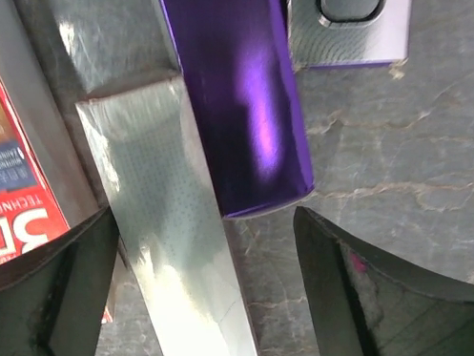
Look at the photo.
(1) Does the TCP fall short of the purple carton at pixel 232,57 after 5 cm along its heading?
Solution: No
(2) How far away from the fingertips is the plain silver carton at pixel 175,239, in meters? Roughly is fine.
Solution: Around 0.02 m
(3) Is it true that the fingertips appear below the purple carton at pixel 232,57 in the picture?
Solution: Yes
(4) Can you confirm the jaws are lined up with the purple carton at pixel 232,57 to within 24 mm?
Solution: No
